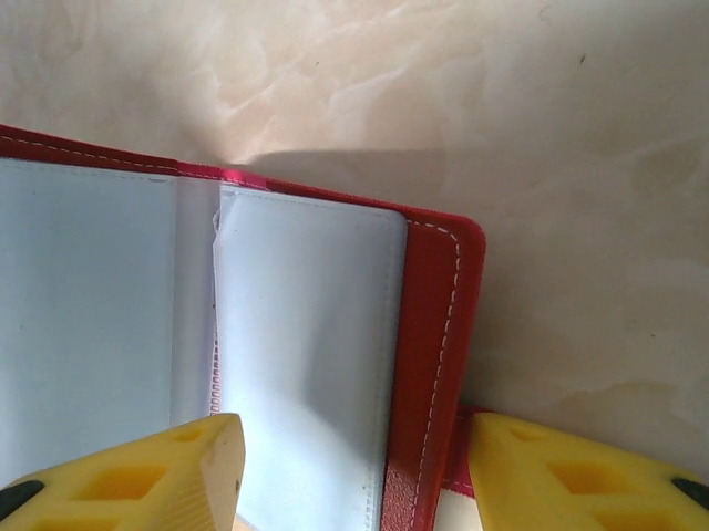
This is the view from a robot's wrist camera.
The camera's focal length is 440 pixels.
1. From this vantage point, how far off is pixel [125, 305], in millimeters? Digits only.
110
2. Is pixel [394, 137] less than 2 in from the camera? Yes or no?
no
